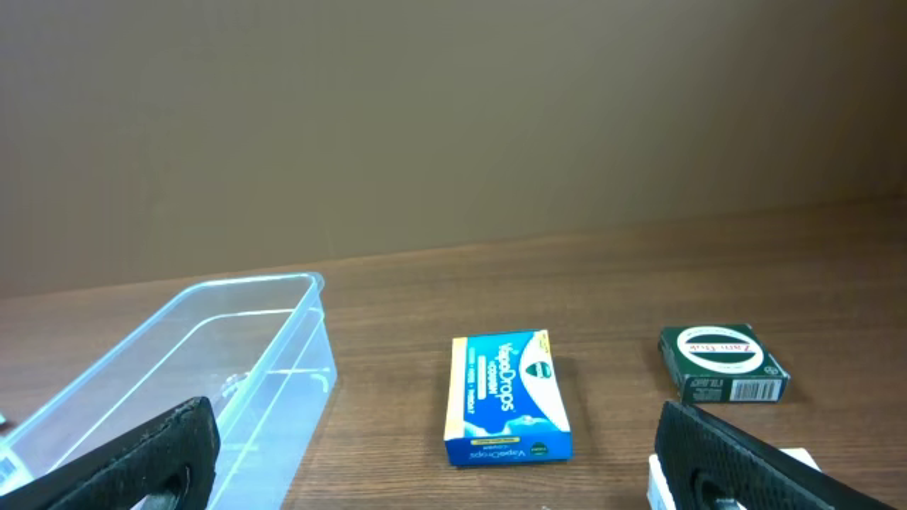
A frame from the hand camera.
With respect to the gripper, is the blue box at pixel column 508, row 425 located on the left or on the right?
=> Right, I think.
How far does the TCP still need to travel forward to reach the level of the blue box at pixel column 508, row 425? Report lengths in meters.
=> 0.151 meters in the pointing direction.
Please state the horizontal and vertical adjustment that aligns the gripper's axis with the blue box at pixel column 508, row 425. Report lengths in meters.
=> Move 0.037 meters to the right and 0.152 meters down.
